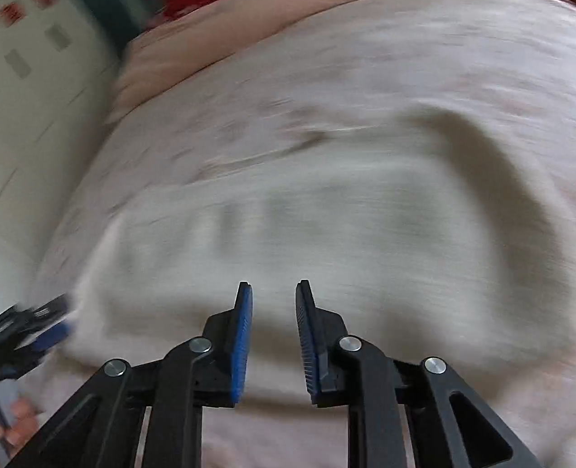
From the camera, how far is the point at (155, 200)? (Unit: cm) I'd estimate 34.3 cm.
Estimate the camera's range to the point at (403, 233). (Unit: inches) 7.0 in.
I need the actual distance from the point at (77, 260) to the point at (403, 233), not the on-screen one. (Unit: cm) It comes to 48.4 cm.
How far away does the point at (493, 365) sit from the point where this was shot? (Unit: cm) I'd estimate 11.4 cm.
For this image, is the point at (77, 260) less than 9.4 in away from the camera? No
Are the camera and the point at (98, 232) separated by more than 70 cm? No
